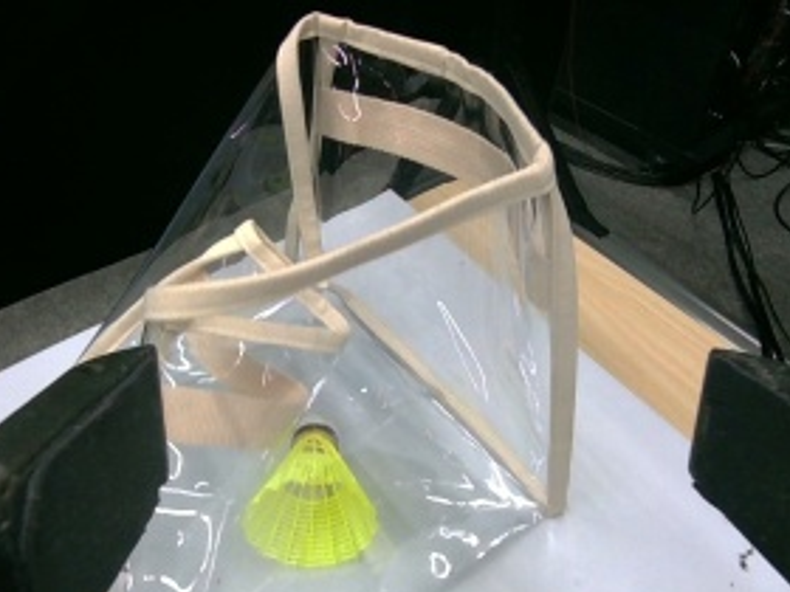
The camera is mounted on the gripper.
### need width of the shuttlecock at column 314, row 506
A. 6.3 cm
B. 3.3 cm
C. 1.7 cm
A.

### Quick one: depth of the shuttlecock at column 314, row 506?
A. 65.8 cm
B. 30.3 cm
B.

